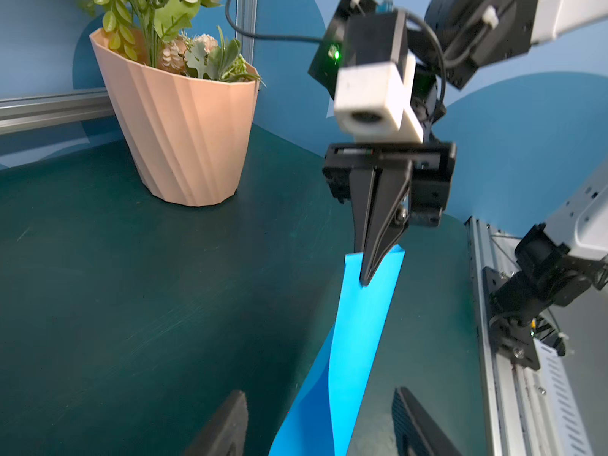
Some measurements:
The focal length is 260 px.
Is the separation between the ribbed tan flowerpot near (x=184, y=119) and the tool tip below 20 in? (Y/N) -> Y
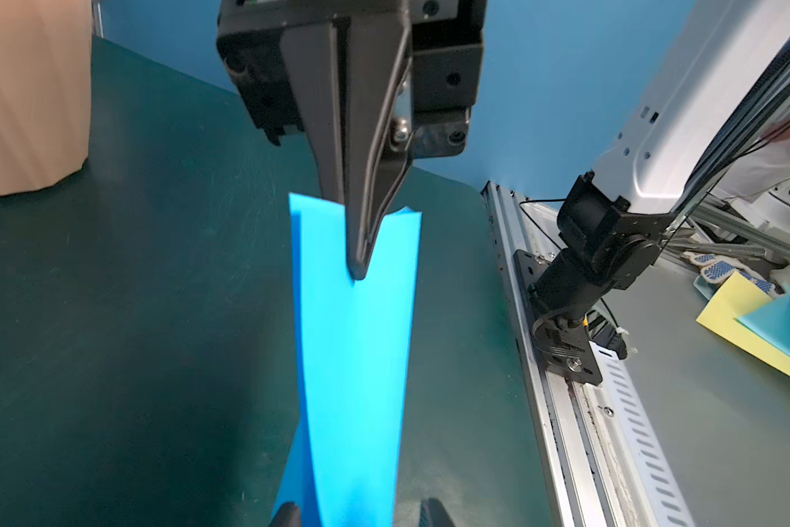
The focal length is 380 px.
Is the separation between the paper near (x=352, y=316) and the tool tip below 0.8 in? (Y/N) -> N
